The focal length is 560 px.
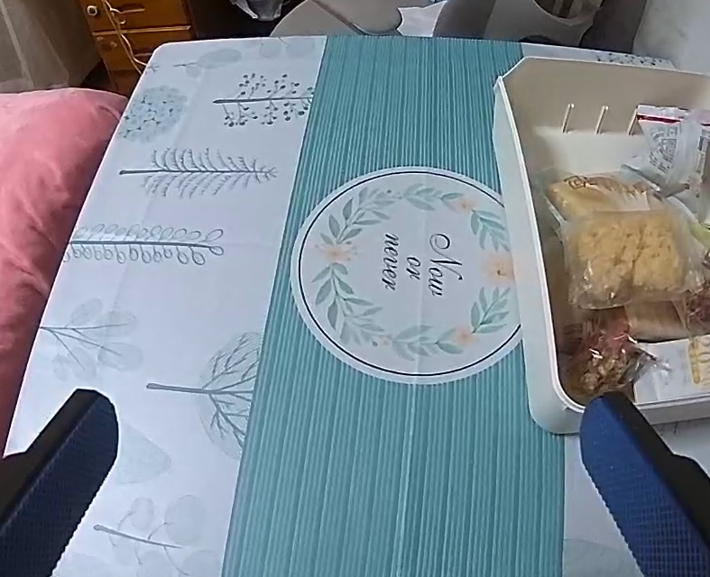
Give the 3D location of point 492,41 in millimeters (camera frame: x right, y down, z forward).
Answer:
(164, -288, 596)

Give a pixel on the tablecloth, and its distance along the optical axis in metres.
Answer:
(401, 260), 0.459 metres

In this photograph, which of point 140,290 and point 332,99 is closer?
point 140,290

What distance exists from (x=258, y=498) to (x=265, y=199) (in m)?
0.262

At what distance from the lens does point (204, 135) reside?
21.22 inches

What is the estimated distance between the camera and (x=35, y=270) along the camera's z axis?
2.166ft

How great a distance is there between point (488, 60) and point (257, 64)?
26.5cm

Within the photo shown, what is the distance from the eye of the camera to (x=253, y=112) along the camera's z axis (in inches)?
21.73

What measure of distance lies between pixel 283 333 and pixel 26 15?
53.92 inches

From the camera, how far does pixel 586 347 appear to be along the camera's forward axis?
1.155ft

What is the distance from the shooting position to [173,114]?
0.559 metres

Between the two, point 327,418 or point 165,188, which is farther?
point 165,188

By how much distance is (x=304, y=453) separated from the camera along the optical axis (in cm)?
38.5

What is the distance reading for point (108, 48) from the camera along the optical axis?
1396 millimetres

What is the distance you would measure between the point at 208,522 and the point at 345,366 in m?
0.155

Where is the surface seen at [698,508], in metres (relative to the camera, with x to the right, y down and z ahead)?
(0.056, 0.037, 0.073)

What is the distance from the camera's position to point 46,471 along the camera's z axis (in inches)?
3.27

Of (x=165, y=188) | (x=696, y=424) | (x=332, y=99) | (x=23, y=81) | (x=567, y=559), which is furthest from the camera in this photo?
(x=23, y=81)
